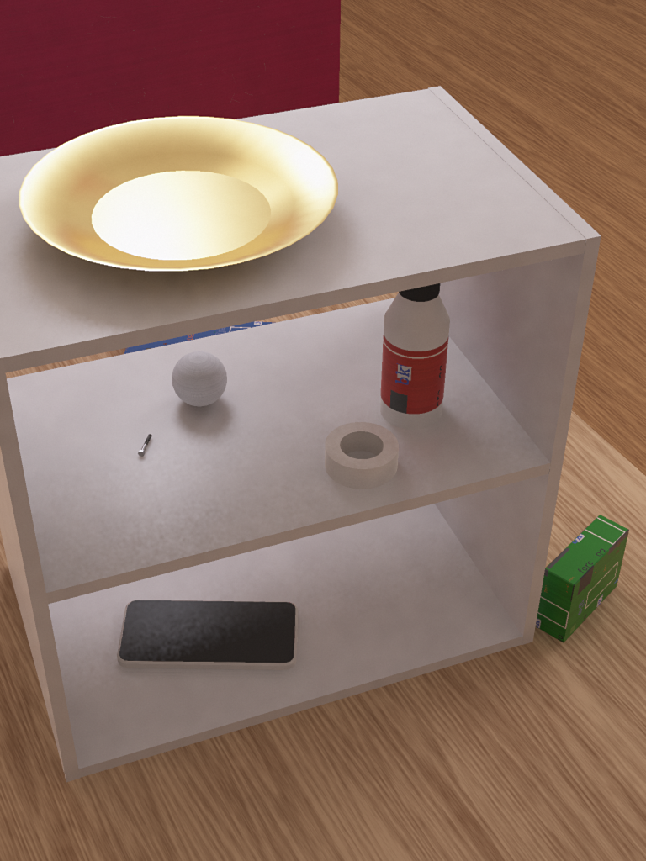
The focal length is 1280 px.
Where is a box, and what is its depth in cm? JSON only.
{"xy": [581, 578], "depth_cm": 103.9}
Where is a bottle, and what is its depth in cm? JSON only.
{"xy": [415, 358], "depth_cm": 93.4}
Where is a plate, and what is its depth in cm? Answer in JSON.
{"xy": [178, 193], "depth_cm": 86.0}
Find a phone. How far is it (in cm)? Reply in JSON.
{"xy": [209, 635], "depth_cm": 105.5}
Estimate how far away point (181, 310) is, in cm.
75.8
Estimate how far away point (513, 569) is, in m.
1.05
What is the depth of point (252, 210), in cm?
84.3
